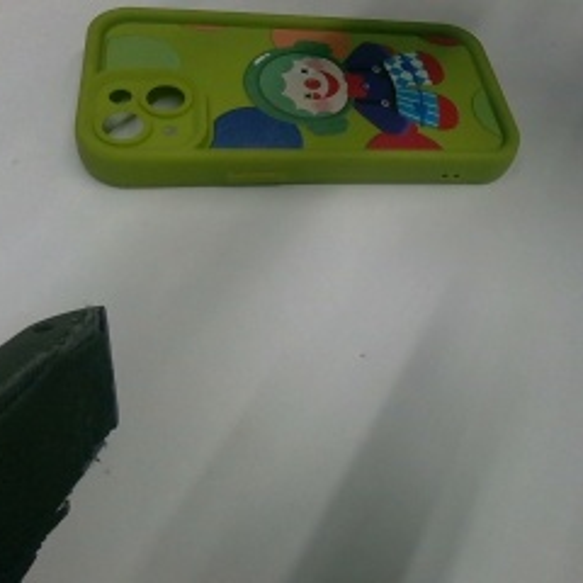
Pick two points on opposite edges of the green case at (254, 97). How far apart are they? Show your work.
Physical size ≈ 15.0 cm
Opposite edges: (78, 97), (504, 97)
Size in the image = 504 - 78 = 426 px
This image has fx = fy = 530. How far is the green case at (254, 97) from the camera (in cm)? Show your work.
Depth = focal length × physical size / size in the image = 530 × 15.0 / 426 = 18.7 cm
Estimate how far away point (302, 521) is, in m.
0.128
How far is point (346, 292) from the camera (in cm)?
16.1
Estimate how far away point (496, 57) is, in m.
0.231
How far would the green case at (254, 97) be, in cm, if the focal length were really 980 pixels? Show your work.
Depth = focal length × physical size / size in the image = 980 × 15.0 / 426 = 34.5 cm
